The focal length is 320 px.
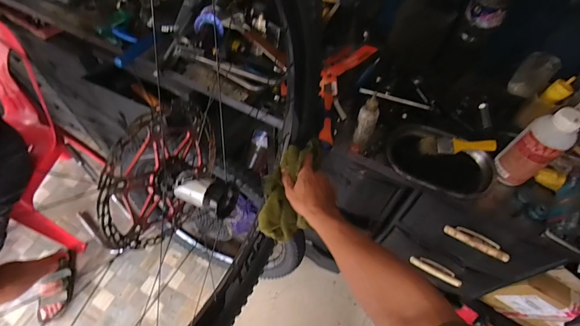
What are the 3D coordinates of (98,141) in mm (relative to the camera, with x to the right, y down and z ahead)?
(-917, -105, 1562)

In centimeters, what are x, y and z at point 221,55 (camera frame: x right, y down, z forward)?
(-14.8, -23.4, 70.4)

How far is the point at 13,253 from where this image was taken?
4.571 ft

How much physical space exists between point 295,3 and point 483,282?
84.2 cm

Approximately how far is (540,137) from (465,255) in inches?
14.29

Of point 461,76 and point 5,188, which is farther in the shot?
point 5,188

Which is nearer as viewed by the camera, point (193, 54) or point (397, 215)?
point (193, 54)

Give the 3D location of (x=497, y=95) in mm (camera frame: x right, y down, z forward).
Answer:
(529, -171, 820)

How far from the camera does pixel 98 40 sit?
33.78 inches

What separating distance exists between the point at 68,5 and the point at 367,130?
35.92 inches

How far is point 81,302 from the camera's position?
1.306m

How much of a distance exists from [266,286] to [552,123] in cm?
113.0

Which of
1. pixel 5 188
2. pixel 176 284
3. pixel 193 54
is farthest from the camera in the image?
pixel 176 284

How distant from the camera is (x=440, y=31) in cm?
74.4

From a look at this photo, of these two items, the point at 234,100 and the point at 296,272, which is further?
the point at 296,272

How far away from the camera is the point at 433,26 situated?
0.743m

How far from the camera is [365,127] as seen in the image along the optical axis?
66.0 centimetres

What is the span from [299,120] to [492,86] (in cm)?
55.4

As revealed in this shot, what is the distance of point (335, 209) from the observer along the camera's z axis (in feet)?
1.889

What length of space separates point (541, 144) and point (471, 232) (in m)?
0.251

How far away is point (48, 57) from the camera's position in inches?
43.51

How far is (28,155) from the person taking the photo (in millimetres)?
1171

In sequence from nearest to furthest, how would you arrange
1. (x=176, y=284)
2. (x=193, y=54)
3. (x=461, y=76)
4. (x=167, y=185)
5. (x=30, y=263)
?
(x=167, y=185)
(x=193, y=54)
(x=461, y=76)
(x=30, y=263)
(x=176, y=284)
